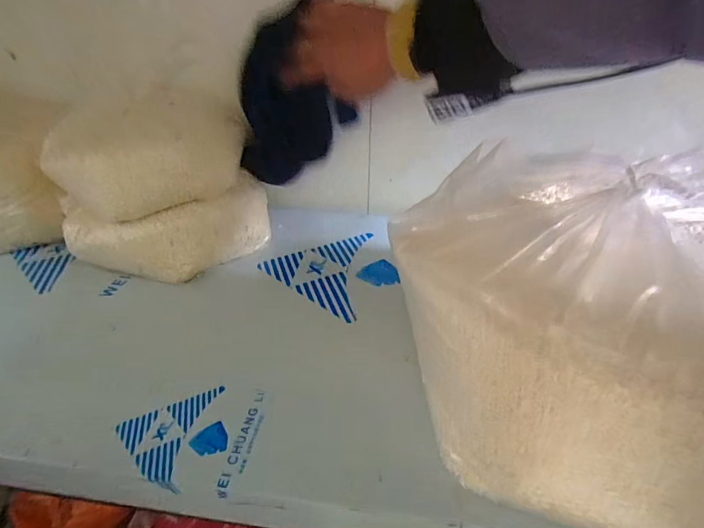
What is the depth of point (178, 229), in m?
0.42
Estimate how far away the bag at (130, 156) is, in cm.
41.8
